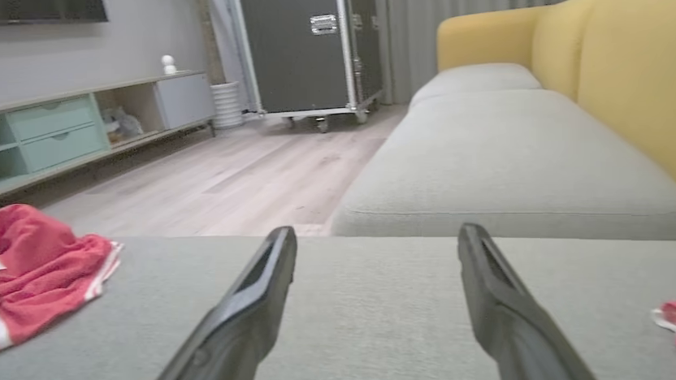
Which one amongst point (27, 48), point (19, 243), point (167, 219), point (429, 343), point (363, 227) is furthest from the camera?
point (27, 48)

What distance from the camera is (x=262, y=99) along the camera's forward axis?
9.489 ft

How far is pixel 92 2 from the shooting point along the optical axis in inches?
100.52

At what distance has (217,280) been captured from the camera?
1.339 feet

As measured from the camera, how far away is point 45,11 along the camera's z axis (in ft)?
7.516

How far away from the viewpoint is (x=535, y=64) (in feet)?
7.390

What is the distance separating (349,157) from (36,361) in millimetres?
1901

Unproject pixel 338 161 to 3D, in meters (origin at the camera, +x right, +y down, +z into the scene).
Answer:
(0.004, -0.144, 2.115)

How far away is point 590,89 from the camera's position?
1224mm

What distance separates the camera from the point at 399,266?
1.261 feet

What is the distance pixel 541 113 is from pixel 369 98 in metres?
2.097

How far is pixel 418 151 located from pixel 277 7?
219.5cm

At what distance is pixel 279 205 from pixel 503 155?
1.103m

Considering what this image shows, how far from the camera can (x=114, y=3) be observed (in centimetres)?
277.5

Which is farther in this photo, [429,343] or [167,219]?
[167,219]

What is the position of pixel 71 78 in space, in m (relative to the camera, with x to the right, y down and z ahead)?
(-1.575, -0.661, 2.510)

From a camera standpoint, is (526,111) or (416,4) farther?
(416,4)
